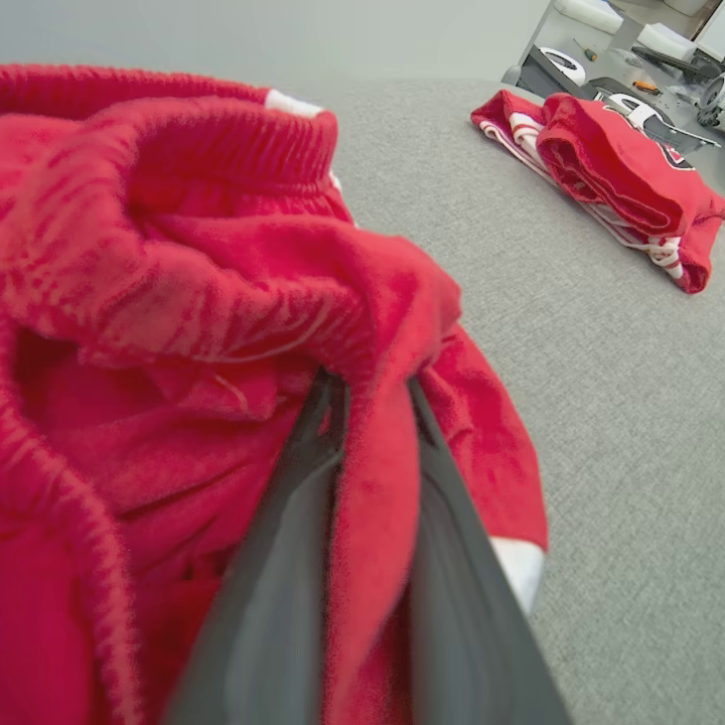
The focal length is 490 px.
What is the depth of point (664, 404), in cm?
22.9
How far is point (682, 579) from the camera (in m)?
0.174
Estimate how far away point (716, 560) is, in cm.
18.6
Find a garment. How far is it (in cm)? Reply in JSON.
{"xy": [572, 139], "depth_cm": 31.2}
